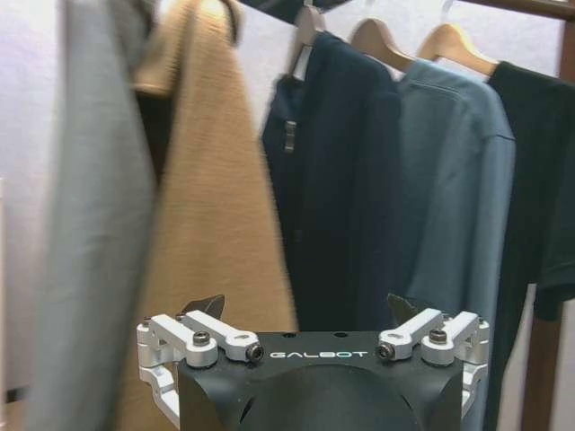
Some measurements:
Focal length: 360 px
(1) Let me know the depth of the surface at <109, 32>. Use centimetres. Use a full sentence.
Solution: The estimated depth of the surface at <109, 32> from the camera is 28.5 cm.
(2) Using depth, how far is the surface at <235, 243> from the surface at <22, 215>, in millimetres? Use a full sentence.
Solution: The segment joining the surface at <235, 243> and the surface at <22, 215> has a length of 828 mm.
